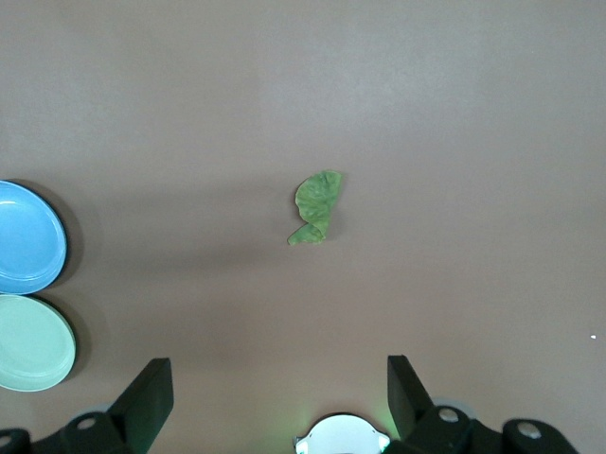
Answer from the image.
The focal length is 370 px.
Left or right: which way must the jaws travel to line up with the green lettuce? right
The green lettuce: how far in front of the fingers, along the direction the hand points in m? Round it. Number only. 0.44
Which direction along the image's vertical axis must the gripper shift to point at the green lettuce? up
